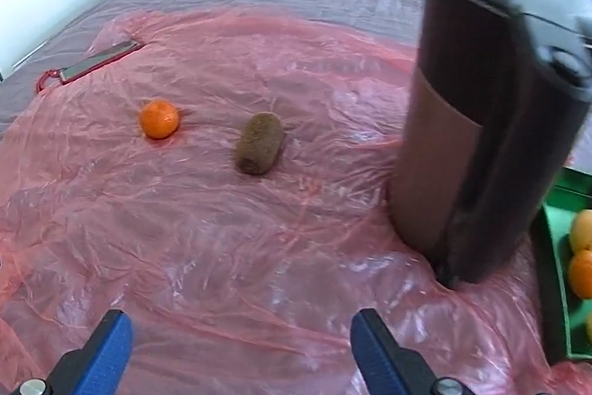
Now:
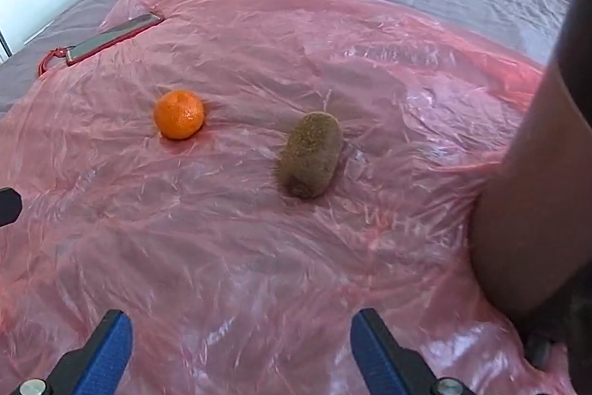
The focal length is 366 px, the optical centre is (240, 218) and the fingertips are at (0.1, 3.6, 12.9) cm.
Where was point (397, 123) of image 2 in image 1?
[325, 117]
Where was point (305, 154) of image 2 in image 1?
[253, 141]
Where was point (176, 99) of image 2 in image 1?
[157, 107]
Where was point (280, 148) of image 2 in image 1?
[235, 140]
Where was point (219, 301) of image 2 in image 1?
[191, 243]
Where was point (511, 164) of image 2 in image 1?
[407, 141]
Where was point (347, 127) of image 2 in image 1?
[288, 123]
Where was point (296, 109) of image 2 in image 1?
[248, 112]
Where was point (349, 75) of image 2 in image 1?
[290, 84]
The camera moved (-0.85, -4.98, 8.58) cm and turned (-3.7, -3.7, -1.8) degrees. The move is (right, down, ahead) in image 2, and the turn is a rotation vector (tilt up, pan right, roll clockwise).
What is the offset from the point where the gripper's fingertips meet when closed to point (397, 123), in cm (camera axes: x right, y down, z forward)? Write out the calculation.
In image 1: (325, 117)
Lens distortion: too large to triangulate
Depth ~ 26.1 cm
Right of the camera ~ 12.3 cm
Down from the camera ~ -7.4 cm
Offset = (right, down, depth) - fingertips = (12.3, -7.4, 26.1) - (0.1, 3.6, 12.9) = (12.2, -11.0, 13.2) cm
Between the fingers? no
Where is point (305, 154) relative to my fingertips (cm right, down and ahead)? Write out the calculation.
In image 1: (253, 141)
Lens distortion: small
Corrected for the turn = (253, 141) rotated by (3.7, 3.7, 1.8) degrees = (280, 116)
Disparity in y = 116 - 154 = -38 px
Pixels from centre = 116 - 218 = -102 px
Depth = (focal length * move down - pixels from centre * move ahead) / disparity = (366 * (-4.98) - (-102) * 8.58) / (-38) = (-1822.68 - (-875.16)) / (-38) = -947.52 / (-38) = 24.9 cm
Right of the camera = (x - centre x) * depth / focal length = (305 - 240) * 24.9 / 366 = 4.4 cm
Down from the camera = (y - centre y) * depth / focal length = (154 - 218) * 24.9 / 366 = -4.4 cm
Offset = (right, down, depth) - fingertips = (4.4, -4.4, 24.9) - (0.1, 3.6, 12.9) = (4.3, -8.0, 12.0) cm
Between the fingers? no
